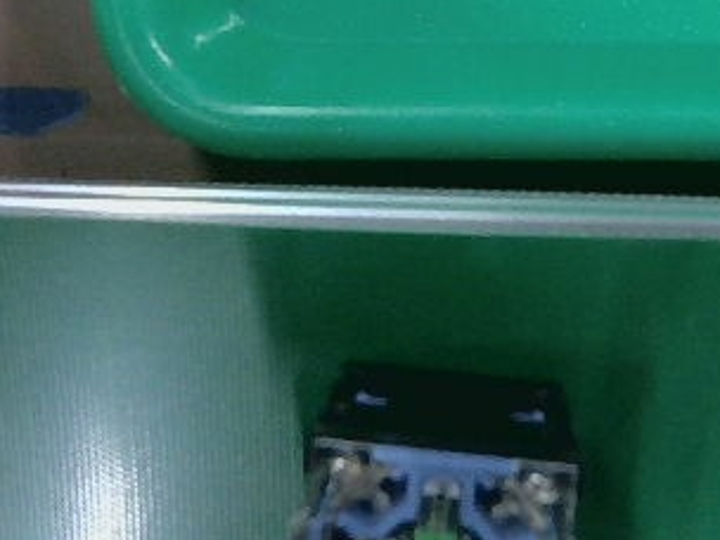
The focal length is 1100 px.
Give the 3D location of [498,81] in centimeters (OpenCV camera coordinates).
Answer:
(2.6, -3.5, 20.4)

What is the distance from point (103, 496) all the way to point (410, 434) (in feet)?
0.166

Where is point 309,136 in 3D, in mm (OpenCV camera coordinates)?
(-9, -25, 202)

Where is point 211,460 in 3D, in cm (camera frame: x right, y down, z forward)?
(-2.2, 2.8, 17.1)

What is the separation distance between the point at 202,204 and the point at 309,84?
52 mm

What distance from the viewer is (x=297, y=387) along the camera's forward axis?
0.546 feet

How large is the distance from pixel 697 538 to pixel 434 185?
0.272 feet

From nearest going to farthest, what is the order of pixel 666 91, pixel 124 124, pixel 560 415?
pixel 560 415 → pixel 666 91 → pixel 124 124

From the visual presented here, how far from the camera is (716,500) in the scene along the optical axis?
16.2cm

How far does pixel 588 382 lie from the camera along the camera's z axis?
161 mm

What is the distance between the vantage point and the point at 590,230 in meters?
0.157

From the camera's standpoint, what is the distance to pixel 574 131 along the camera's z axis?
0.639ft

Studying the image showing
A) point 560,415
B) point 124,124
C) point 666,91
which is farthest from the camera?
point 124,124

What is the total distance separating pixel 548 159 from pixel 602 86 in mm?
17

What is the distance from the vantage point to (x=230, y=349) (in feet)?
0.547

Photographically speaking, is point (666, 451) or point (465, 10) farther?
point (465, 10)

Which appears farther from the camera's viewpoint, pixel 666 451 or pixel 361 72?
pixel 361 72

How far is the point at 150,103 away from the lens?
20.4cm

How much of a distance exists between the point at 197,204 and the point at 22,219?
0.026 meters

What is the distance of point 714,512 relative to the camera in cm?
16.2

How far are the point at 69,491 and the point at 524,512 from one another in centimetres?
7.0

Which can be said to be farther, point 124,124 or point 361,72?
point 124,124

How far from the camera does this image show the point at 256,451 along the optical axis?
6.67 inches
